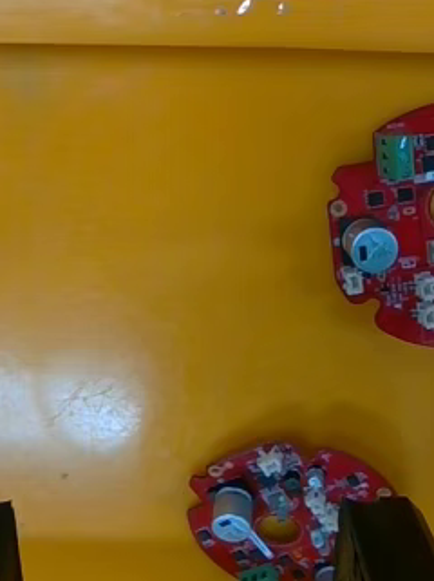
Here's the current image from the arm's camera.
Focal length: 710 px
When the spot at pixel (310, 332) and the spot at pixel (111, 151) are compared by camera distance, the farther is the spot at pixel (310, 332).
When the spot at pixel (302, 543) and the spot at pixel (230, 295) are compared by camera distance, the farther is the spot at pixel (302, 543).
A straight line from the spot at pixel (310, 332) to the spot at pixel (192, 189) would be 7.5 cm long.
